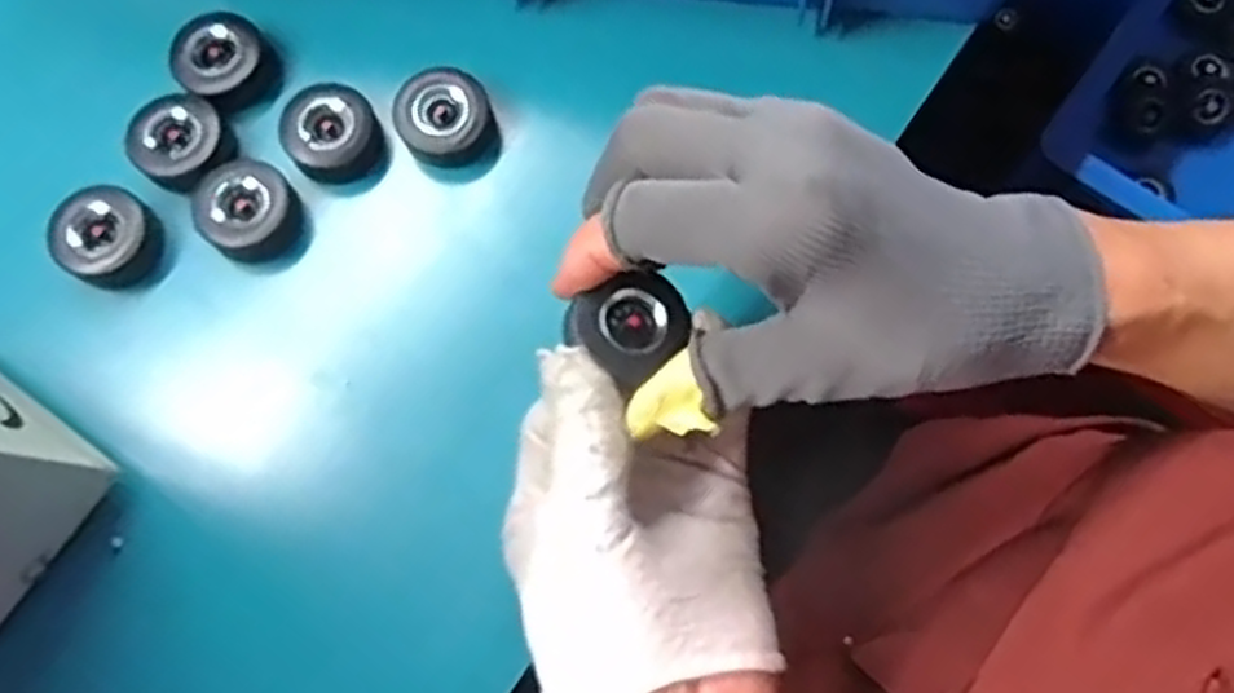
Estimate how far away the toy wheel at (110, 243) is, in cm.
40.6
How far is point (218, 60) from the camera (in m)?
0.417
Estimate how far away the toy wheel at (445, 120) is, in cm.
42.3
